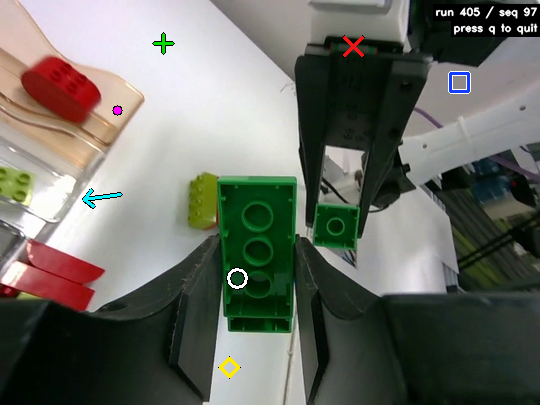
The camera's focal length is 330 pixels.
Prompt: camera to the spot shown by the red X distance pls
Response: 208 millimetres.

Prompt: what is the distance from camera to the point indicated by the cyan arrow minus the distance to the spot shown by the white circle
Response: 190 millimetres.

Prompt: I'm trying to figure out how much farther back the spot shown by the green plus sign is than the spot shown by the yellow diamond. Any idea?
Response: 116 millimetres.

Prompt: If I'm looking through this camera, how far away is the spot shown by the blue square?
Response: 748 millimetres.

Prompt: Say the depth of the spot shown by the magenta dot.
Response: 361 millimetres.

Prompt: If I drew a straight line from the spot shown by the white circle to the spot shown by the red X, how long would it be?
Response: 161 millimetres.

